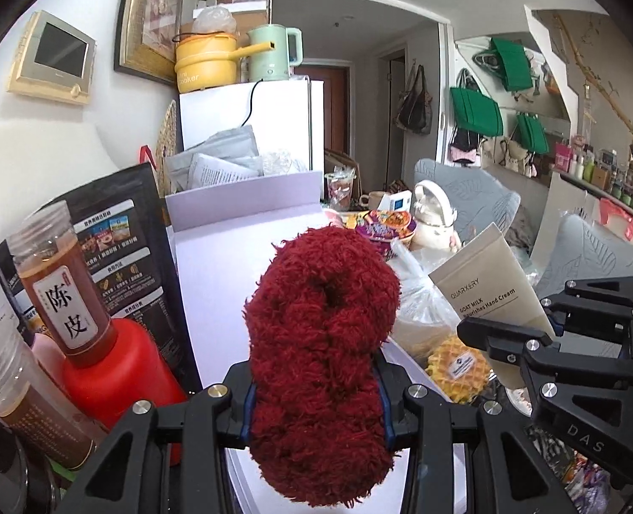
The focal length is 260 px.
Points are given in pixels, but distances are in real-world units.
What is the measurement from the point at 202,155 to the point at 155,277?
28.4 centimetres

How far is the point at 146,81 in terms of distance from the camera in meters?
0.537

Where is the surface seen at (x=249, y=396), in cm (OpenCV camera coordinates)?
(-2.2, 4.5, 7.3)

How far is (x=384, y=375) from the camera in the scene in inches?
3.27

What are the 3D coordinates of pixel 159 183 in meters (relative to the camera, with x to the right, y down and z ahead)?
(-0.307, -0.149, 0.431)

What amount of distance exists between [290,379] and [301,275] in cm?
3.5

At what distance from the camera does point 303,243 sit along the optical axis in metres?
0.099

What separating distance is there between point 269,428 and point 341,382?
27 millimetres

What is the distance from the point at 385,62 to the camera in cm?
237.5

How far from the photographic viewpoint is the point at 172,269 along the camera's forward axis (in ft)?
0.876

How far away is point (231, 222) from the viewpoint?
34.7cm

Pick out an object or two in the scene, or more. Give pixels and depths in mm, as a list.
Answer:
- tube (481,292): 114 mm
- black pouch (120,249): 213 mm
- box lid (231,249): 321 mm
- red bottle (120,377): 137 mm

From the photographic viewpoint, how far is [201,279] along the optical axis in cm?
29.0

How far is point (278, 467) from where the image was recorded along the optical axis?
0.060m

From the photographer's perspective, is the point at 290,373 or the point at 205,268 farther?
the point at 205,268

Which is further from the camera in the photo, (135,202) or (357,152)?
(357,152)

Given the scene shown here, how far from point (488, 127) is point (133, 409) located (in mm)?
2062
